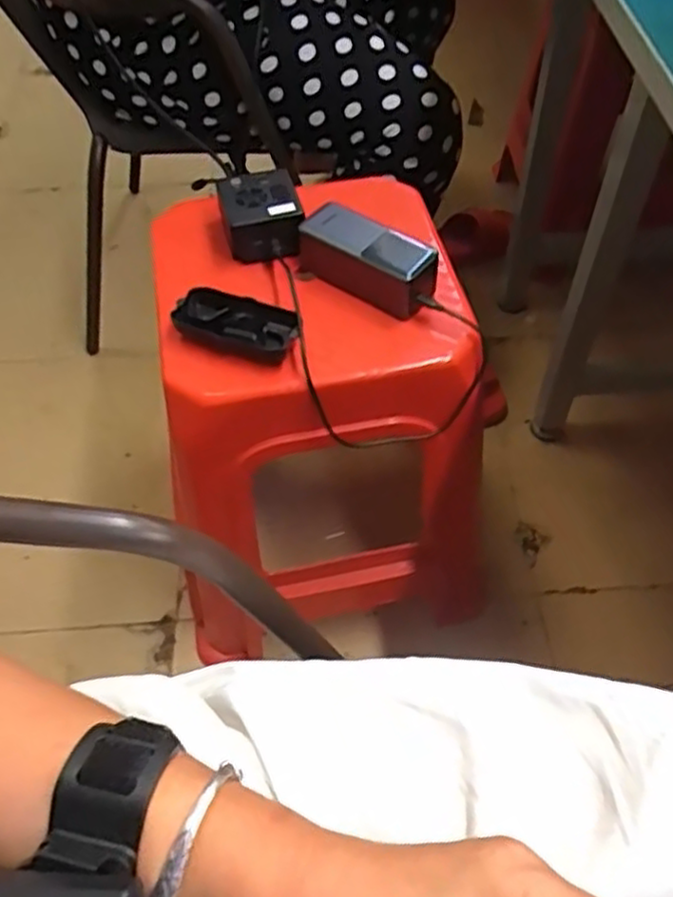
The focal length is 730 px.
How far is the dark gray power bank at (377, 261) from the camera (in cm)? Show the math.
Endpoints: (299, 227), (435, 291)
Physical size ≈ 14.1 cm
Size in pixels = √((435 − 299)² + (291 − 227)²) = 150 px
Distance = focal length × physical size ÷ size in pixels = 730 × 14.1 ÷ 150 = 68.6 cm
